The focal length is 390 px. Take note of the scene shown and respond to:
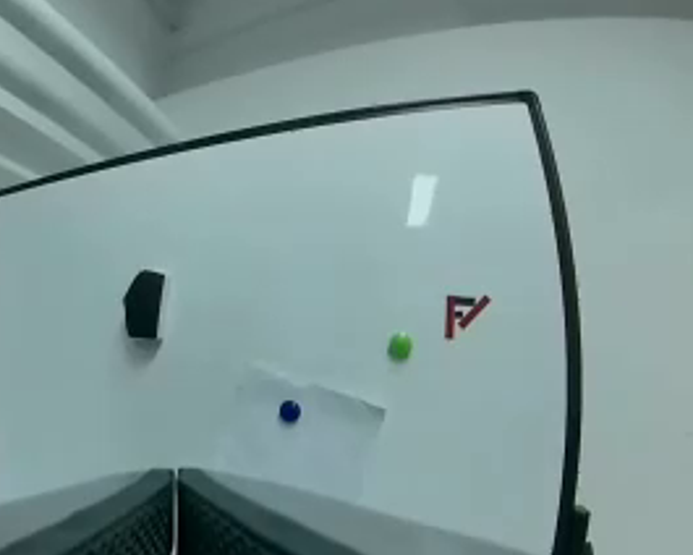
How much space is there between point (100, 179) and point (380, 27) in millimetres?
1476

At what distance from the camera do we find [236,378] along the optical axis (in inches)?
22.45

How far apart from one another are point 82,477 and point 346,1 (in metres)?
2.09

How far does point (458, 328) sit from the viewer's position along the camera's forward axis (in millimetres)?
561

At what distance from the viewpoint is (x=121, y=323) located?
1.987 ft

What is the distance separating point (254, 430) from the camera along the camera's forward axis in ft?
1.81

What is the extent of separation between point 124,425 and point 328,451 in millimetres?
338

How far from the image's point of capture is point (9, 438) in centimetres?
57.3

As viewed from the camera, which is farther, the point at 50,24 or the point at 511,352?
the point at 50,24

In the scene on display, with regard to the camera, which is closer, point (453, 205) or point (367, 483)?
point (367, 483)

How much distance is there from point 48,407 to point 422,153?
0.80m

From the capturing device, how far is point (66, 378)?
1.942ft

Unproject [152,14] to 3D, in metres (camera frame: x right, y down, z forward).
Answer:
(-0.928, -1.465, 1.728)

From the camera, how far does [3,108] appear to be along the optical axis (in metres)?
0.80

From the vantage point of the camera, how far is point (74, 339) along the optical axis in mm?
607

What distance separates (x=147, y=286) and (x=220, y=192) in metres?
0.20

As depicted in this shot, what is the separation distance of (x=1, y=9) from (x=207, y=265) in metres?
0.73

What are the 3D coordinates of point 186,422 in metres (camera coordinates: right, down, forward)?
(-0.231, 0.231, 0.560)

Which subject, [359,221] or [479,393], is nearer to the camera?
[479,393]

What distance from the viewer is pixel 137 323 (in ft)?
1.85

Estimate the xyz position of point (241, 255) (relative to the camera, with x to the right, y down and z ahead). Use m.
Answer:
(-0.161, -0.035, 0.612)
